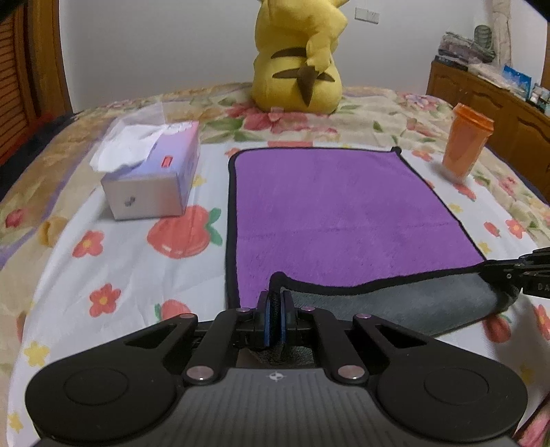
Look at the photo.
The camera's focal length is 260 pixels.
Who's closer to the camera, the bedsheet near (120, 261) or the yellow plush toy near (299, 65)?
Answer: the bedsheet
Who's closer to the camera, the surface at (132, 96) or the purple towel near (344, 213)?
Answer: the purple towel near (344, 213)
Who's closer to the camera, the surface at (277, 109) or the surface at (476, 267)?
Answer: the surface at (476, 267)
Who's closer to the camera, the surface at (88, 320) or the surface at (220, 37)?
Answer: the surface at (88, 320)
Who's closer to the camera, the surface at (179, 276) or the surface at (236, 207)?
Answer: the surface at (179, 276)
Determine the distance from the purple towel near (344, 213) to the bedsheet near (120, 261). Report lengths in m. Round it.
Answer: around 0.24 m
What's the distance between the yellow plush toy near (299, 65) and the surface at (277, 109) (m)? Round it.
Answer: around 0.12 m
